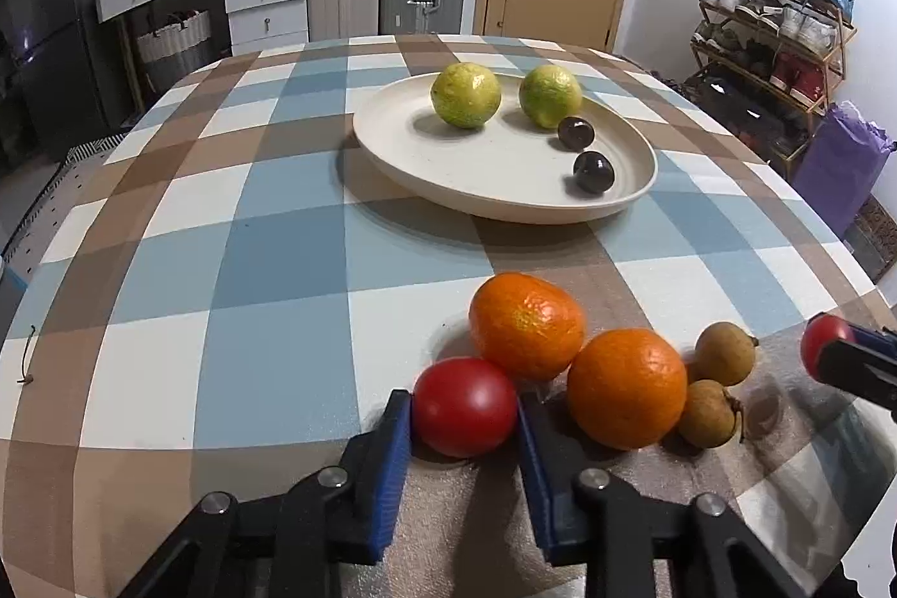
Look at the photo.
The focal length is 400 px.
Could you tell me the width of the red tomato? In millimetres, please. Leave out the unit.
31
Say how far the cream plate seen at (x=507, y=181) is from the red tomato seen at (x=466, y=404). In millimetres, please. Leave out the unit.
157
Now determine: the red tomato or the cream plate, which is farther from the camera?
cream plate
